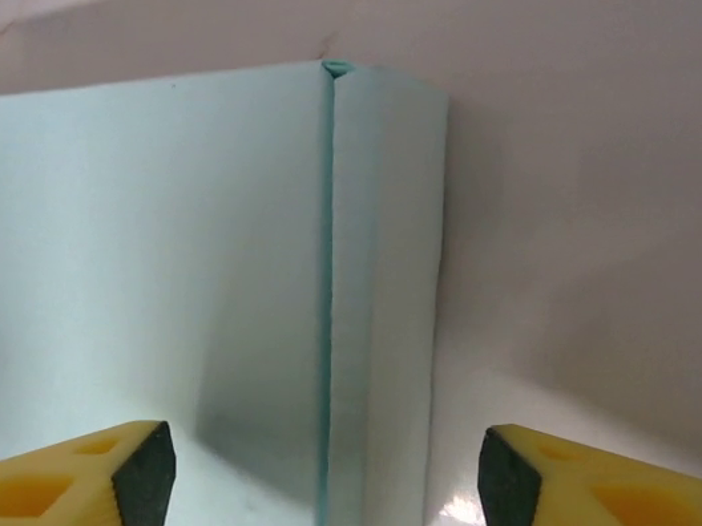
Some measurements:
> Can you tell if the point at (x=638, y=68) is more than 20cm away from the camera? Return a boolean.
False
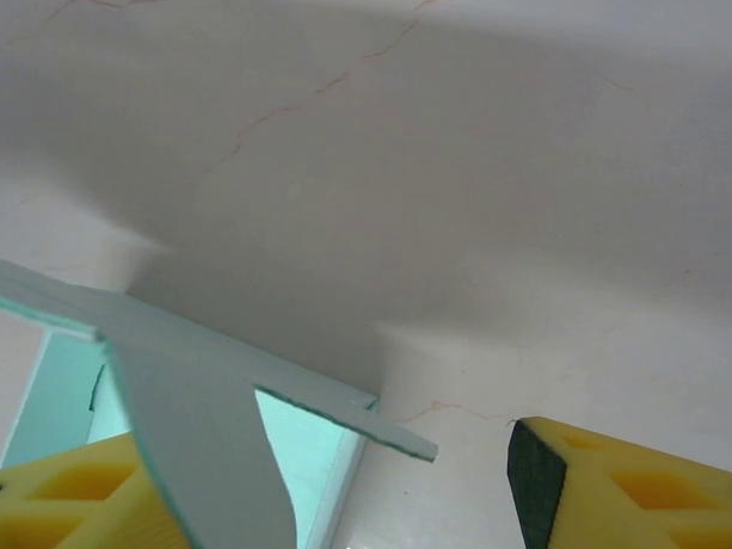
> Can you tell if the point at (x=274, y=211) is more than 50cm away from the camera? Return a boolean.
False
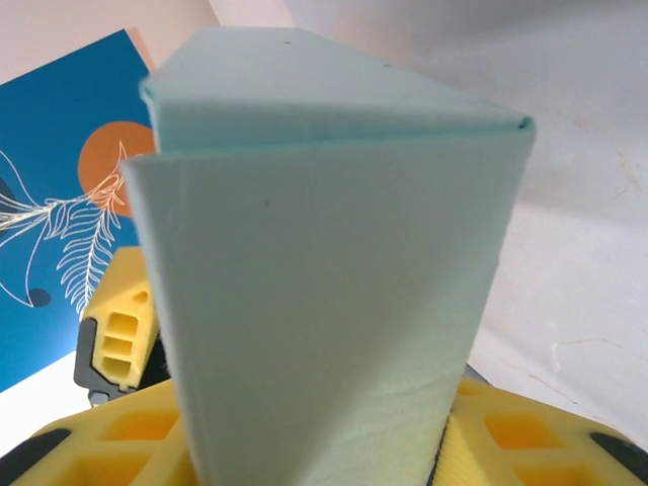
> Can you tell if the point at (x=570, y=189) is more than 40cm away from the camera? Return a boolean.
False
